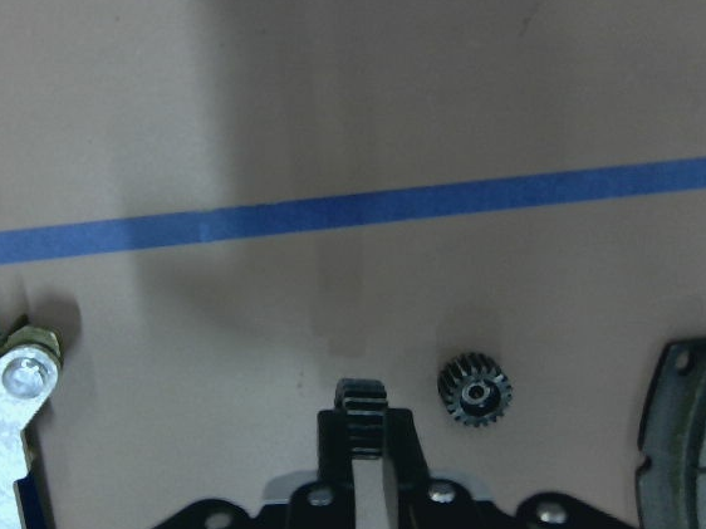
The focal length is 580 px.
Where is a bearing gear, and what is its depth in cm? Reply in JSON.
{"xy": [475, 391], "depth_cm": 18.9}
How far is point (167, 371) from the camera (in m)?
0.185
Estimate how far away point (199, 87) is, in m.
0.165
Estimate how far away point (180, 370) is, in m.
0.185
